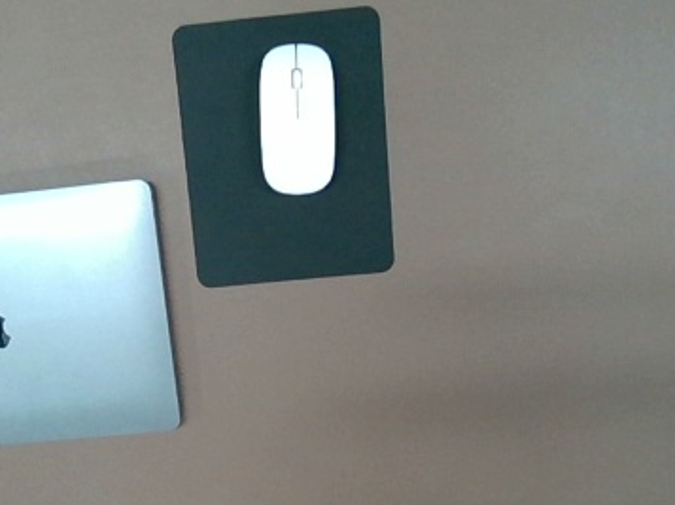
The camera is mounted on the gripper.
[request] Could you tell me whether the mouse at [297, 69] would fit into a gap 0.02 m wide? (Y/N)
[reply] N.
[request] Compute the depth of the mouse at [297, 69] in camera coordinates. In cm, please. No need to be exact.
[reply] 56 cm.
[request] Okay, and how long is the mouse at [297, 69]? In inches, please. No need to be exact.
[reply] 4 in.
